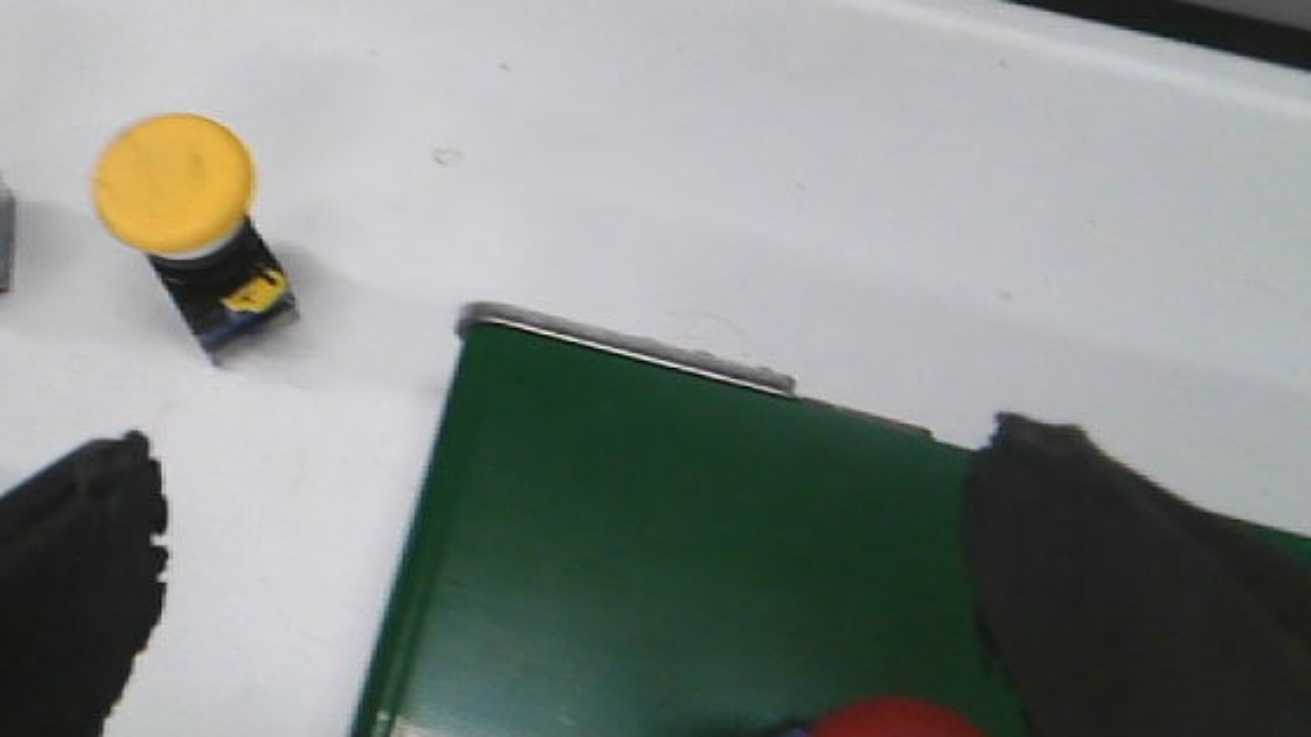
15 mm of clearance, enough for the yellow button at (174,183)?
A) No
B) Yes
A
